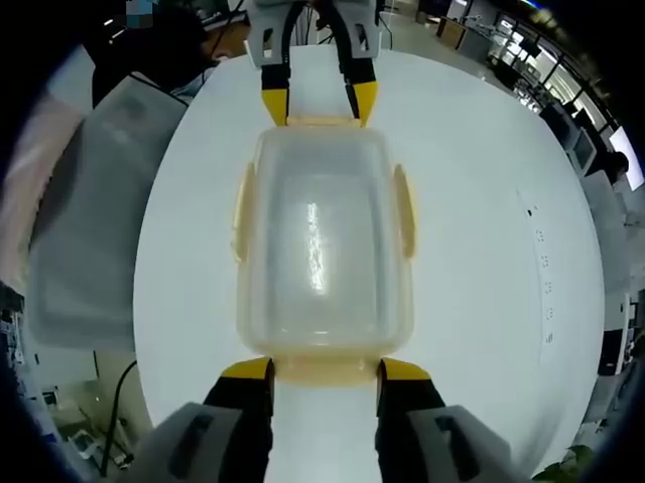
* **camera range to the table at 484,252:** 20 cm.
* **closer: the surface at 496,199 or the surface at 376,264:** The surface at 376,264.
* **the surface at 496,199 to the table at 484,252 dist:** 10 cm.
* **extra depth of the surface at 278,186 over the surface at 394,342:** 3 cm.
